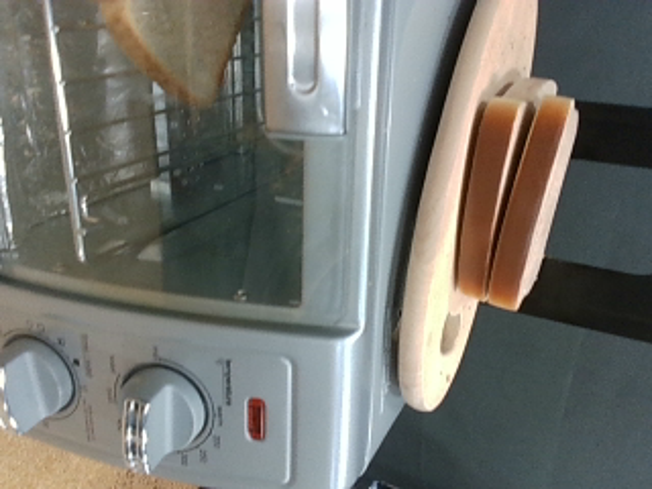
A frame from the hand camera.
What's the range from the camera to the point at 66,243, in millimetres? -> Approximately 263mm
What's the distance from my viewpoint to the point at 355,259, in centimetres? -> Approximately 22.1cm
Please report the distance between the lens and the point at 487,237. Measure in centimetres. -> Approximately 24.5cm
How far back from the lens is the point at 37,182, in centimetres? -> Approximately 26.9cm
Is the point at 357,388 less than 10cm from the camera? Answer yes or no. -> No
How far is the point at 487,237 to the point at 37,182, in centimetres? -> Approximately 19.0cm
